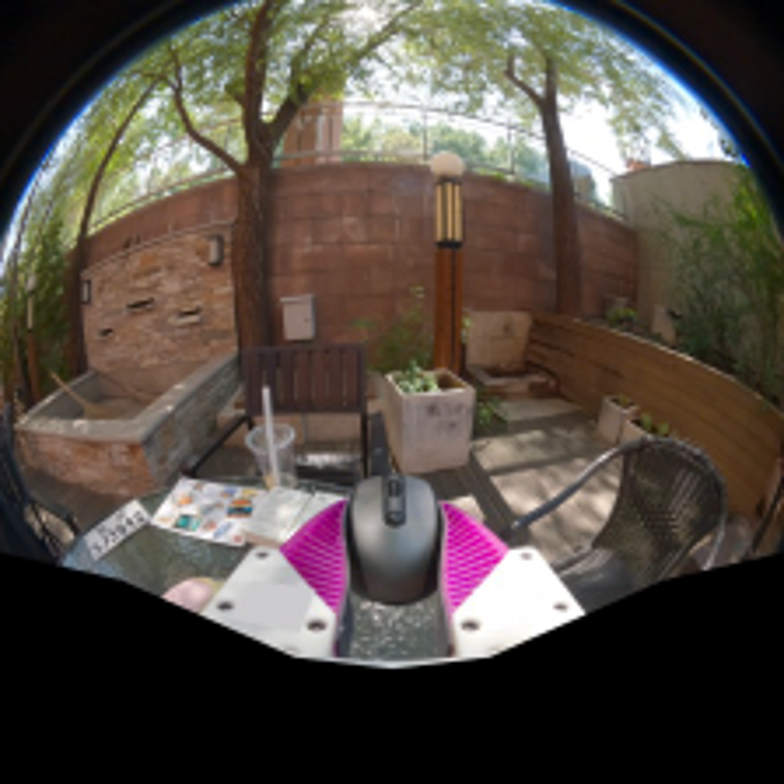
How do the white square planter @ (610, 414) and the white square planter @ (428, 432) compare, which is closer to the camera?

the white square planter @ (428, 432)

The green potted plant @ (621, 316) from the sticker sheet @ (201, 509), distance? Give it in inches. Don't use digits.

one hundred forty-six inches

